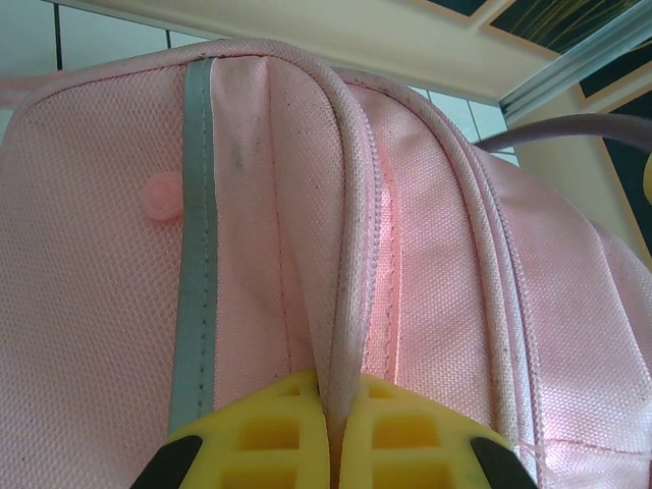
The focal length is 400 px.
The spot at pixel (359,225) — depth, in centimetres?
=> approximately 8.4 cm
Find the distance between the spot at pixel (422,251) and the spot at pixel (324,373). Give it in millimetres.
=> approximately 46 mm
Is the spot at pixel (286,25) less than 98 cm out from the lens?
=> yes
